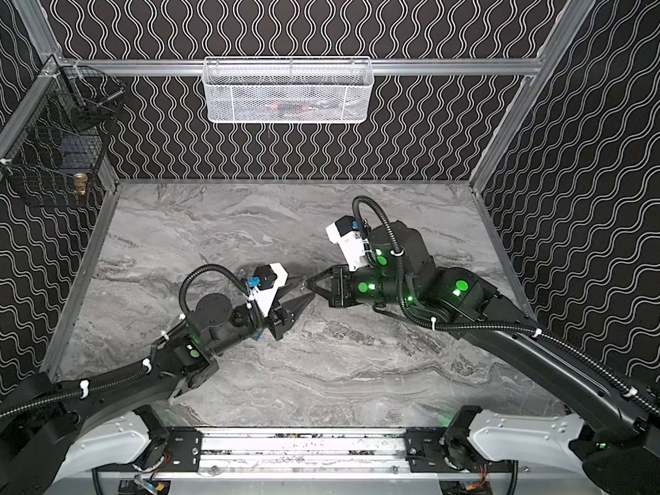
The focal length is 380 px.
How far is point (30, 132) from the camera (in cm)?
78.9
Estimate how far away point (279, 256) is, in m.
1.050
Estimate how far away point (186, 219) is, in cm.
113.2
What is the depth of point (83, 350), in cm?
88.8
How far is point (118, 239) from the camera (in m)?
1.082
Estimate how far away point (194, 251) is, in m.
1.062
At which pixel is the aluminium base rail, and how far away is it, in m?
(256, 451), 0.771 m
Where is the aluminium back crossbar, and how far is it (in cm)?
(68, 65), 92.2 cm
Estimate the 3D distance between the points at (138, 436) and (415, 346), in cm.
61.7
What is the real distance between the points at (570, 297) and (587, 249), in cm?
12.2
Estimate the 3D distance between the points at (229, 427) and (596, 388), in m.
0.630
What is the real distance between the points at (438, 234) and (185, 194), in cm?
76.3
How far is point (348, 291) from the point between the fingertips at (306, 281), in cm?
10.4
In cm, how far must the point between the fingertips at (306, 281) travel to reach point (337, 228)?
11.8
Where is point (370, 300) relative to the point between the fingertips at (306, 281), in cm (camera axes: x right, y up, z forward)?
8.9, -1.3, -10.2
